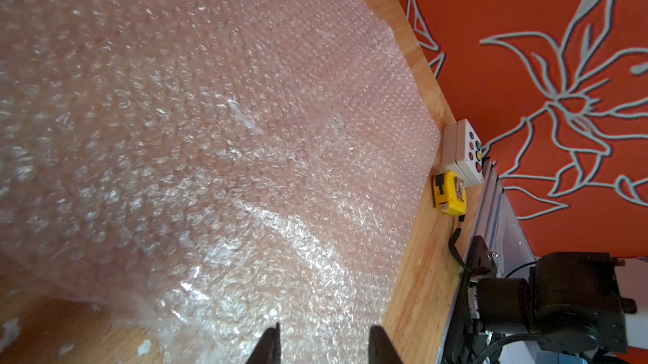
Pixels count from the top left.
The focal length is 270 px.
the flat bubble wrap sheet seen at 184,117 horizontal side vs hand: Left.
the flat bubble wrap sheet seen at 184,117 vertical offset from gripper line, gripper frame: Up by 4.6 centimeters.
